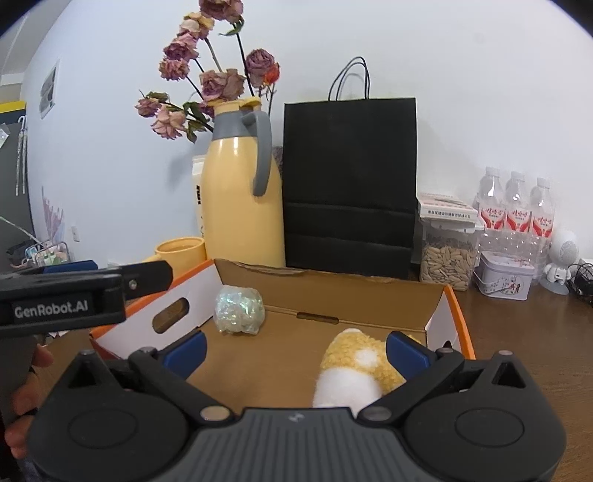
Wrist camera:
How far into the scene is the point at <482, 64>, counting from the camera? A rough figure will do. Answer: 14 inches.
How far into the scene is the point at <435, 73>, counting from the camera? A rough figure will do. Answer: 16 inches.
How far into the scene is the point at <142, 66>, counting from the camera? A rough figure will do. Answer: 26 inches.
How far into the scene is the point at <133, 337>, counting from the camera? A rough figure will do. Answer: 10 inches.
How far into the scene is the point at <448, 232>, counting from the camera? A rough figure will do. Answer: 16 inches.
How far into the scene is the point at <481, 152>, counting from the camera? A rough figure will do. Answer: 17 inches.
